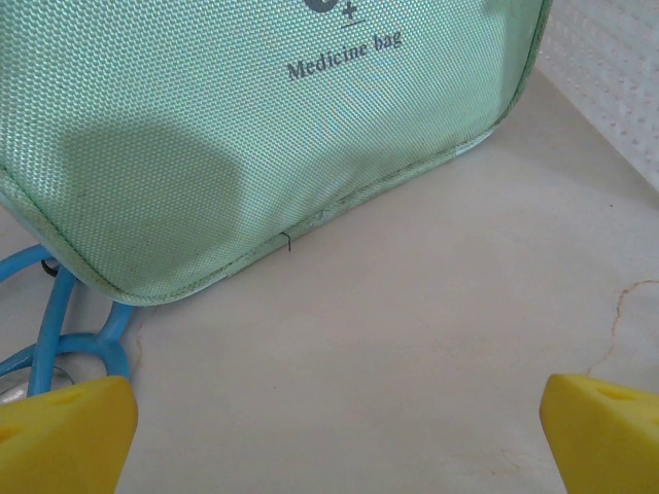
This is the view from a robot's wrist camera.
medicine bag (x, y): <258, 135>
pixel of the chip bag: not in frame
